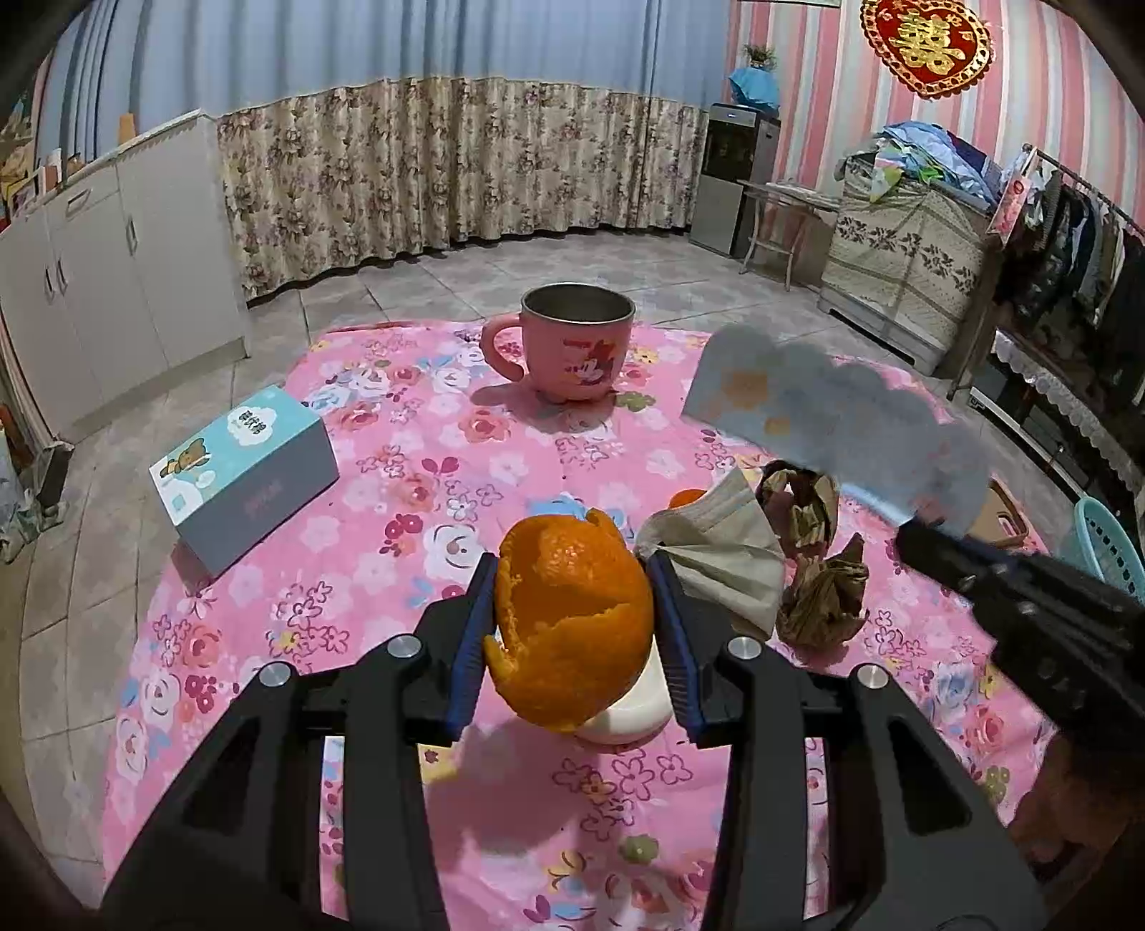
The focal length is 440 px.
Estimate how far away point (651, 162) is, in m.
2.33
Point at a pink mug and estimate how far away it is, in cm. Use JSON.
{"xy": [574, 328], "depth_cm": 27.1}
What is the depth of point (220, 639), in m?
0.16
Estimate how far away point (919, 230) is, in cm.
133.9
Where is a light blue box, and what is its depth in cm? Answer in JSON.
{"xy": [256, 463], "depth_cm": 19.1}
